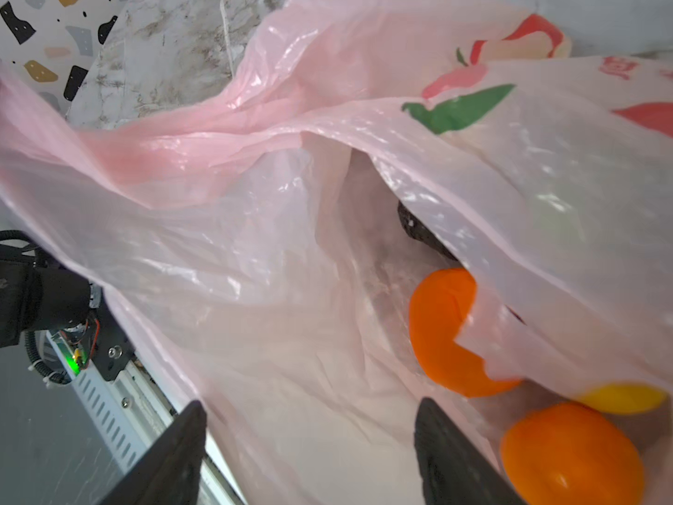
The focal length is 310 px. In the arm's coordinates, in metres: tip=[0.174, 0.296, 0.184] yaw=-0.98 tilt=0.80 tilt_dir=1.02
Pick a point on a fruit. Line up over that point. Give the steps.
Fruit: at (573, 465)
Going straight down, the gripper lands at: (394, 361)
Error right in the picture ≈ 0.090 m
Error up in the picture ≈ -0.034 m
Picture right, in the arm's axes = (cos(yaw), sin(yaw)) = (cos(-0.98), sin(-0.98)) = (0.557, -0.830)
Picture up, in the arm's axes = (-sin(yaw), cos(yaw)) = (0.830, 0.557)
Move = error right × picture right + error up × picture up = 0.090 × (0.557, -0.830) + (-0.034) × (0.830, 0.557) = (0.022, -0.094) m
Goal = tip + move = (0.174, 0.296) + (0.022, -0.094) = (0.196, 0.202) m
Length of the move = √(0.022² + (-0.094)²) = 0.097 m
Lined up to begin with (within 0.02 m)? 0.097 ≥ 0.02, so no
